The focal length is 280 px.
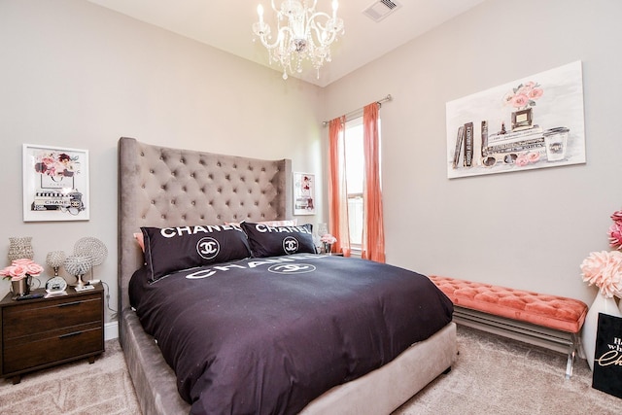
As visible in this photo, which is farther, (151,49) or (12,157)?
(151,49)

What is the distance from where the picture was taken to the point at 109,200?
2551 mm

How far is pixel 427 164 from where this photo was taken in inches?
120

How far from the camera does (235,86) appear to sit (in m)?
3.39

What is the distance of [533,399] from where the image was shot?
63.2 inches

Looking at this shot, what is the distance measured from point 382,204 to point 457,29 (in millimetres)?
1949

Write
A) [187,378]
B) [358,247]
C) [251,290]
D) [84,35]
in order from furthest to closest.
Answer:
1. [358,247]
2. [84,35]
3. [251,290]
4. [187,378]

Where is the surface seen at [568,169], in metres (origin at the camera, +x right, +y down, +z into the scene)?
(1.99, -0.29, 2.15)

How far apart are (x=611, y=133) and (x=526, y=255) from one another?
3.44 feet

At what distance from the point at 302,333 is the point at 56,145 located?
2608 mm

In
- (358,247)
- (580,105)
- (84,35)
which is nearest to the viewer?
(580,105)

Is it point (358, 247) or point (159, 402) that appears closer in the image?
point (159, 402)

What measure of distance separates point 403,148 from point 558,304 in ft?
6.58

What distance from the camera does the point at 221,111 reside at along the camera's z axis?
3.27 metres

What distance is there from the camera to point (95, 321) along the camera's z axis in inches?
81.3

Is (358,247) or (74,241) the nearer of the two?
(74,241)

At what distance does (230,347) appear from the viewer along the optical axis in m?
1.01

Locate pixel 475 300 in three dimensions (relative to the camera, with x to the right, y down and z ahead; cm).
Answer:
(131, 74, 221)

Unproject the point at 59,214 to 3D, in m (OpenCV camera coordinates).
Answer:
(-2.08, 0.06, 2.30)

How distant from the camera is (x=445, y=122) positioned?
9.43 feet

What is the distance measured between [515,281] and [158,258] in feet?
9.65

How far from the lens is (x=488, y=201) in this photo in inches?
102

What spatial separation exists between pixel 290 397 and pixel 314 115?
12.6 feet
